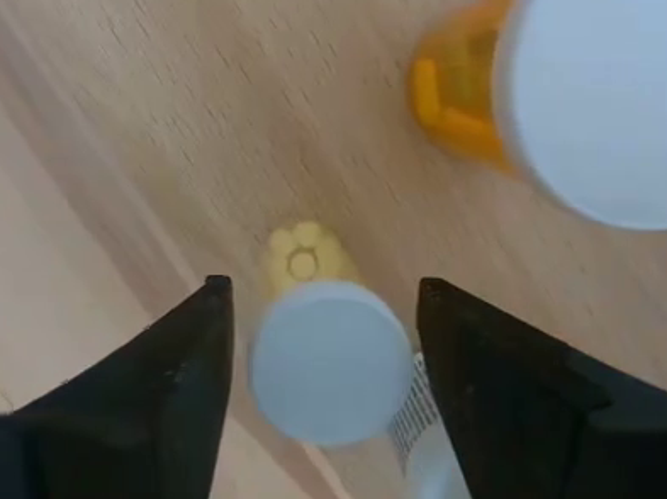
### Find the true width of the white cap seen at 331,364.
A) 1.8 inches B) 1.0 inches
B)

